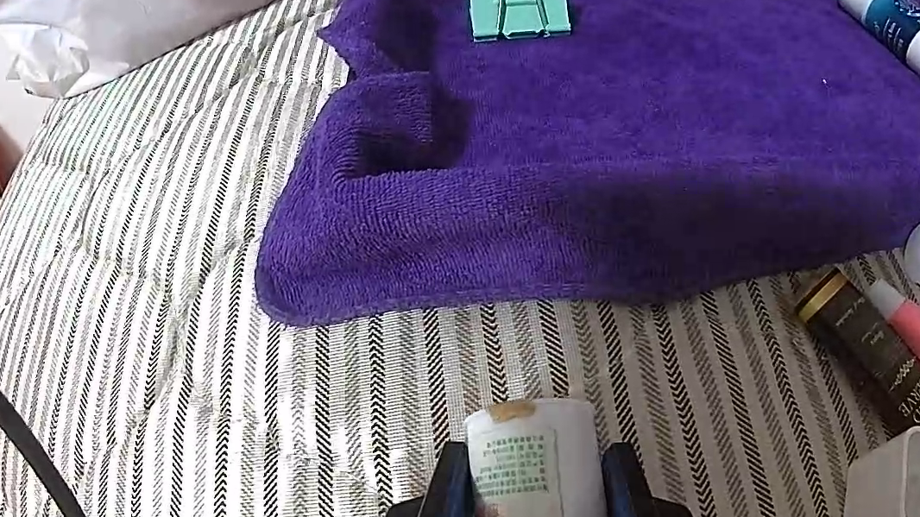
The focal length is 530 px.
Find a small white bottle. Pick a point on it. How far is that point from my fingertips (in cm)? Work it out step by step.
Where the fingertips would meet: at (535, 460), depth ≈ 13.1 cm
Small white bottle: at (532, 479), depth ≈ 9.8 cm
Ahead = object depth - fingertip depth = 9.8 - 13.1 = -3.3 cm
Right of the fingertips ≈ 0.0 cm
Down from the fingertips ≈ -0.5 cm
Distance = sqrt(ahead^2 + right^2 + down^2) = sqrt((-3.3)^2 + 0.0^2 + (-0.5)^2) = 3.3 cm
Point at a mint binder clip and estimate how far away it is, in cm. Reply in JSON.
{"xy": [520, 6], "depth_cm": 19.2}
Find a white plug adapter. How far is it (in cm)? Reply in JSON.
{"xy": [904, 488], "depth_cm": 9.7}
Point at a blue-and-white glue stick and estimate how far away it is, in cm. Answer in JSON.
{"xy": [898, 21], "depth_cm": 20.0}
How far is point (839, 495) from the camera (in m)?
0.120
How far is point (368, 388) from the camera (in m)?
0.134
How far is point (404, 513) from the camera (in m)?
0.093
